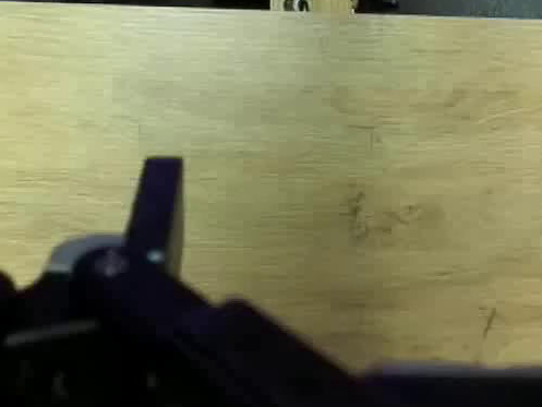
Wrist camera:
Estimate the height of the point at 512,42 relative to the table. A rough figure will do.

Approx. 0.00 meters

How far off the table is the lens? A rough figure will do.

Approx. 0.52 meters

